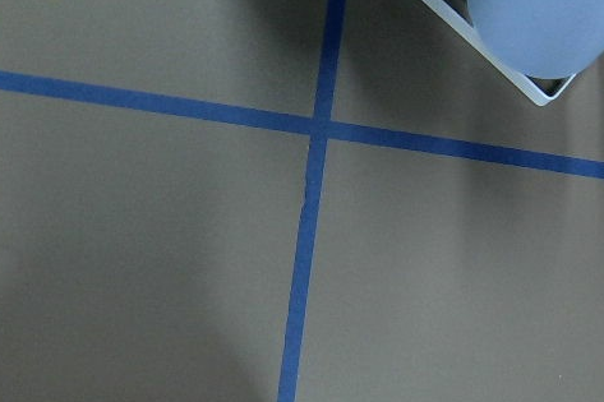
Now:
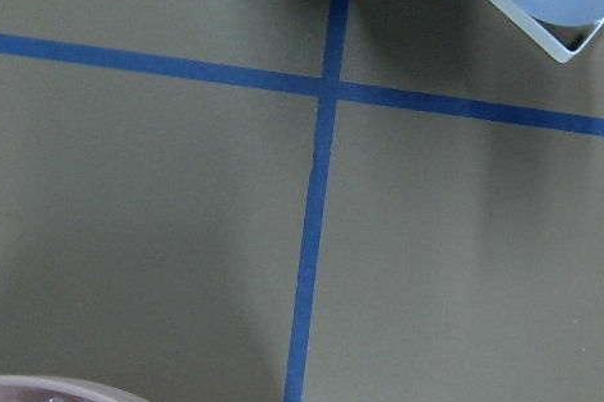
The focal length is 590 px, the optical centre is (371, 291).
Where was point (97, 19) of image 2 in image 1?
[96, 59]
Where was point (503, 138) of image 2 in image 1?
[485, 176]
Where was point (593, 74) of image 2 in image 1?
[570, 117]
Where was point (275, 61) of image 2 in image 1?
[268, 101]
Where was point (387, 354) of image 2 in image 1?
[374, 381]
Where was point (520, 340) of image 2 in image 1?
[500, 367]
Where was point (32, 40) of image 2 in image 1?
[32, 78]
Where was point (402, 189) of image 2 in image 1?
[389, 224]
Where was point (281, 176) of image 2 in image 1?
[273, 211]
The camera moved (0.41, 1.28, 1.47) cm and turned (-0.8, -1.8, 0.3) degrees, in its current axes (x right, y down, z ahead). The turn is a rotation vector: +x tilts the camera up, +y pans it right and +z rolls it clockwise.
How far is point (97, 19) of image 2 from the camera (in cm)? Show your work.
Match in image 1: (96, 59)
Lens distortion: small
Corrected for the turn = (96, 59) rotated by (0.8, 1.8, -0.3) degrees = (116, 54)
Parallax in y = 54 - 19 = 35 px
Pixels from centre = 54 - 291 = -237 px
Depth = (focal length * move down - pixels from centre * move ahead) / parallax = (590 * 1.28 - (-237) * 1.47) / 35 = (755.2 - (-348.39)) / 35 = 1103.59 / 35 = 31.5 cm
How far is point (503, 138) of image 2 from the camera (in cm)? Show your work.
Match in image 1: (485, 176)
Lens distortion: small
Corrected for the turn = (485, 176) rotated by (0.8, 1.8, -0.3) degrees = (504, 166)
Parallax in y = 166 - 138 = 28 px
Pixels from centre = 166 - 291 = -125 px
Depth = (focal length * move down - pixels from centre * move ahead) / parallax = (590 * 1.28 - (-125) * 1.47) / 28 = (755.2 - (-183.75)) / 28 = 938.95 / 28 = 33.5 cm
